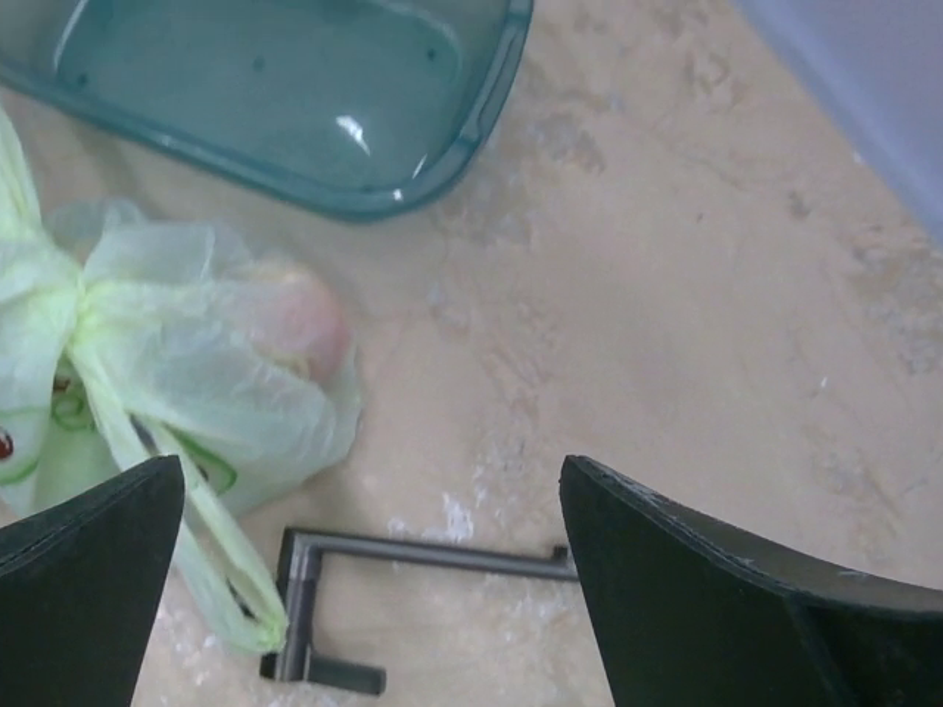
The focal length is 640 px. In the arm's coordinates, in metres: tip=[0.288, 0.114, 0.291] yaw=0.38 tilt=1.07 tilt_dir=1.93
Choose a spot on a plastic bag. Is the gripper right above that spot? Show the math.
Plastic bag: at (49, 367)
Going straight down, the gripper lands at: (362, 510)
Offset right in the picture ≈ -0.142 m
Offset up in the picture ≈ 0.059 m
Picture right, in the arm's axes = (cos(yaw), sin(yaw)) = (cos(0.38), sin(0.38)) = (0.929, 0.371)
Picture up, in the arm's axes = (-sin(yaw), cos(yaw)) = (-0.371, 0.929)
Move = offset right × picture right + offset up × picture up = -0.142 × (0.929, 0.371) + 0.059 × (-0.371, 0.929) = (-0.154, 0.002) m
Target = tip + move = (0.288, 0.114) + (-0.154, 0.002) = (0.134, 0.116) m
Length of the move = √((-0.154)² + 0.002²) = 0.154 m
Lined up (within 0.02 m)? 0.154 ≥ 0.02, so no
